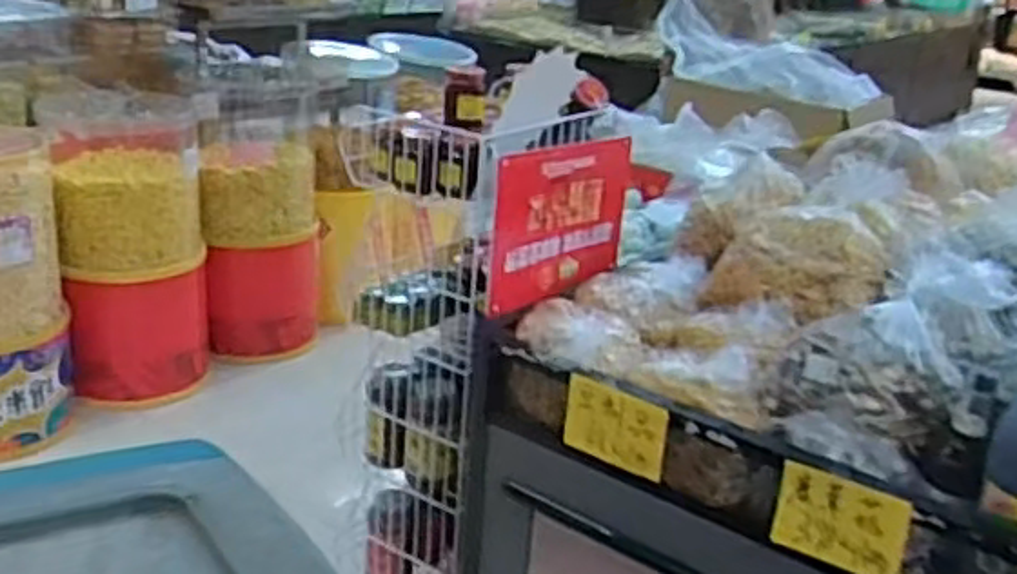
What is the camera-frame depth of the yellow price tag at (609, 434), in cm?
134.4
